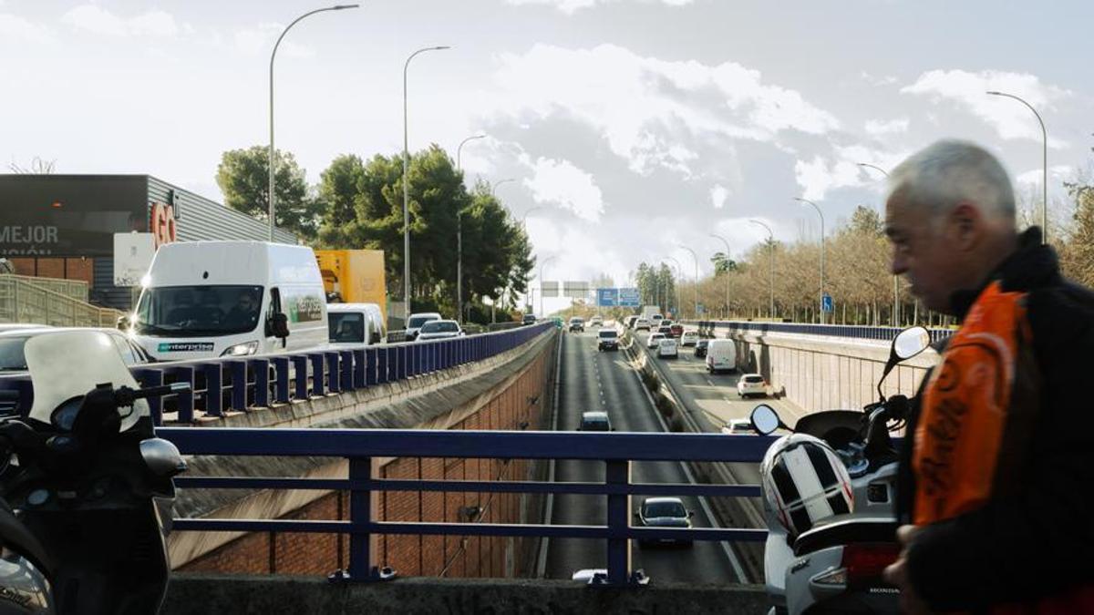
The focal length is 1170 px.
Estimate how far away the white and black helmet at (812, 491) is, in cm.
311.3
